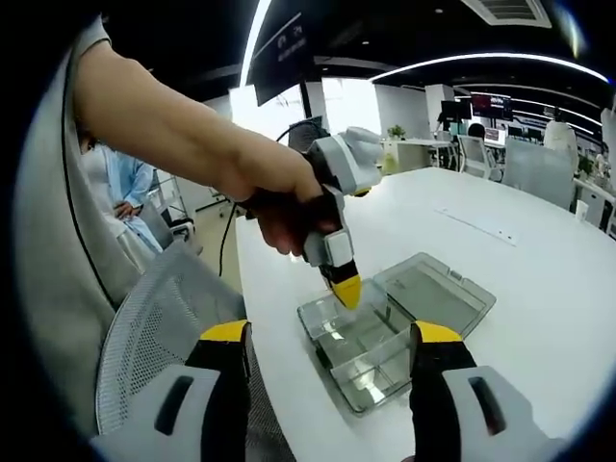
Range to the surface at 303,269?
0.417 metres
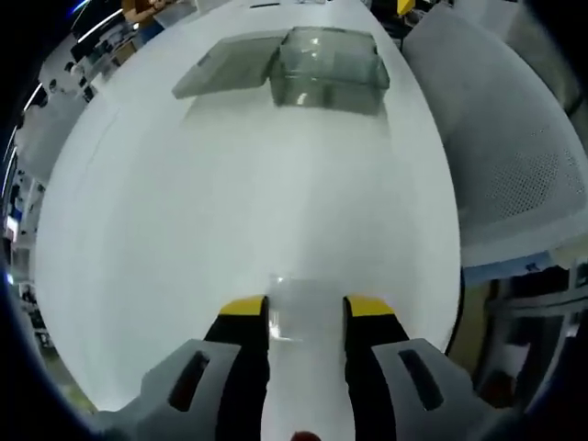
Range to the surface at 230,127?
0.180 metres
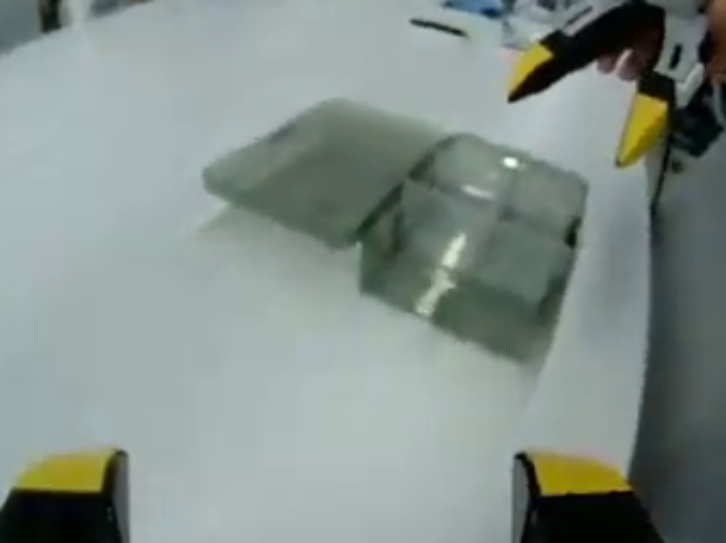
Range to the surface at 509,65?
0.683 metres
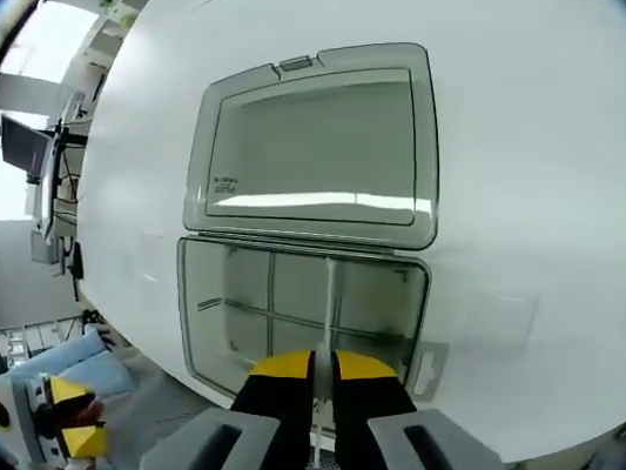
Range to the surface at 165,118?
0.250 metres
